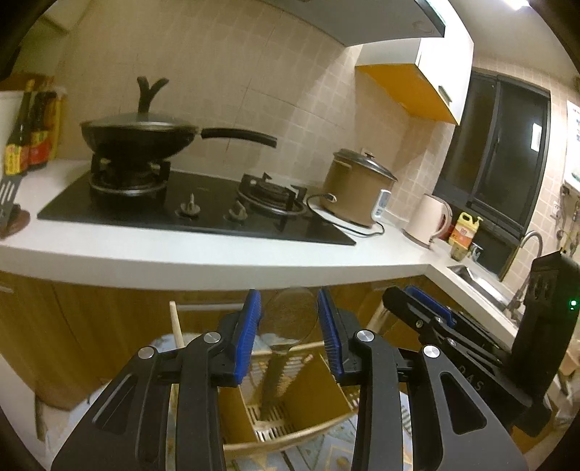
Operator: With the spot at (220, 233) as zero, what's the depth of the spot at (256, 115), in cm?
Robot: 37.0cm
Operator: Report the depth value at the spot at (392, 354). Report lengths in cm.
Robot: 6.4cm
Operator: Say how far the spot at (381, 146) is from the spot at (392, 354). Report lengths in cm.
Robot: 126.8cm
Operator: How much farther from the viewer is the spot at (374, 211) than the black hob located at (203, 214), in cm?
Robot: 34.7cm
Operator: dist the black hob located at (203, 214) to the spot at (220, 233), in cm?
Robot: 7.2cm
Operator: Judging from the image, how far is the spot at (378, 243) from the spot at (256, 115), in cm?
Robot: 63.6cm
